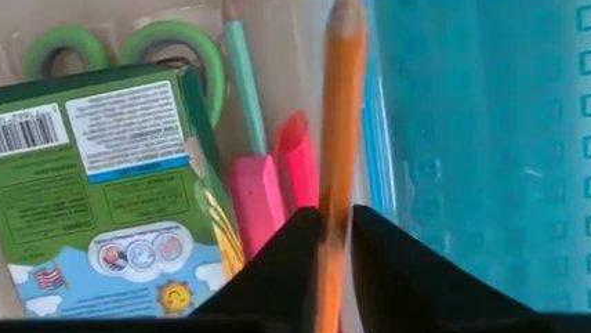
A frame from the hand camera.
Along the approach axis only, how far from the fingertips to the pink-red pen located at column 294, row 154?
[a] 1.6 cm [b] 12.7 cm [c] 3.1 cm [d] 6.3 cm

[d]

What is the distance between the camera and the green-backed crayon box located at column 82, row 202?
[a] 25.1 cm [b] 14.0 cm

[b]

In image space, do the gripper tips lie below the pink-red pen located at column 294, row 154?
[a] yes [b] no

[a]

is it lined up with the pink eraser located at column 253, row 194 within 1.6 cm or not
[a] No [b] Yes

[a]

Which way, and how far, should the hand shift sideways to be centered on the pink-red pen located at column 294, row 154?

1.1 cm to the left

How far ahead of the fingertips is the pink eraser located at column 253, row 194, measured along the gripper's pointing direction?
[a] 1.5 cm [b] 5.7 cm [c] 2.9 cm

[b]

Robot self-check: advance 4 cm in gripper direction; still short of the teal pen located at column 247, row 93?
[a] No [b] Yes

[b]

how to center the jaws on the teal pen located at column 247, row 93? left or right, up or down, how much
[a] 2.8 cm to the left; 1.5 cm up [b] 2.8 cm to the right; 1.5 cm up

[a]

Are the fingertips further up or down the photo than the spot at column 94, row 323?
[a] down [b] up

[b]

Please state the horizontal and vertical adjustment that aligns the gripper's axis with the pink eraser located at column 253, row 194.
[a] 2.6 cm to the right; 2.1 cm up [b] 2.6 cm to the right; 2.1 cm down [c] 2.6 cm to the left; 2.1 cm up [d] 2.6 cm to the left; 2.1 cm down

[d]

